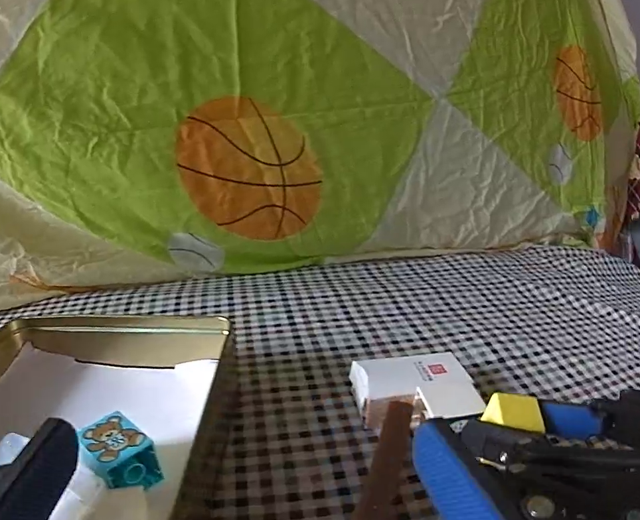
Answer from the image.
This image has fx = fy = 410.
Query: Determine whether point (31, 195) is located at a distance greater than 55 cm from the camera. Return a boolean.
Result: false
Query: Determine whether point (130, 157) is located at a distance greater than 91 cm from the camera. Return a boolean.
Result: false
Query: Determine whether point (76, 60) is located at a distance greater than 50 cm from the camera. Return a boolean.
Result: false
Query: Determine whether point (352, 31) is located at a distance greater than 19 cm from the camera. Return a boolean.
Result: true
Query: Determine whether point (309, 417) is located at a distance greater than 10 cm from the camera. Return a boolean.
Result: true
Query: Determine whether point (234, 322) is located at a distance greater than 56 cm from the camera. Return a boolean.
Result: false
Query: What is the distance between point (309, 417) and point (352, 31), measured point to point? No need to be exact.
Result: 39 cm
